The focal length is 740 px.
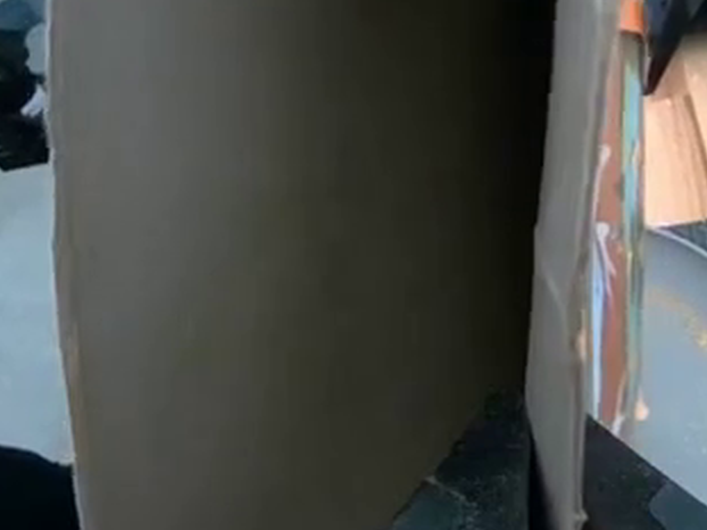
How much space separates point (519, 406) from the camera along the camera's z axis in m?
0.10

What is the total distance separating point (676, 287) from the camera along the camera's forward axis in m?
0.40

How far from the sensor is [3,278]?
2091mm

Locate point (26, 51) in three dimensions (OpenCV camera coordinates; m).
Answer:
(-0.275, -0.182, 0.678)

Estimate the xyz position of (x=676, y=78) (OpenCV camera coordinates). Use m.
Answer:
(0.238, -0.138, 0.518)

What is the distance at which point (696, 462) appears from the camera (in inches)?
13.60

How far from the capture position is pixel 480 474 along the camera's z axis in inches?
2.92

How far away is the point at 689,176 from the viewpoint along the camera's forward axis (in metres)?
0.46

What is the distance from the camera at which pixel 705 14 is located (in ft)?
1.71

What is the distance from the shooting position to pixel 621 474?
0.237 feet

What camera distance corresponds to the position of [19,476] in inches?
34.96
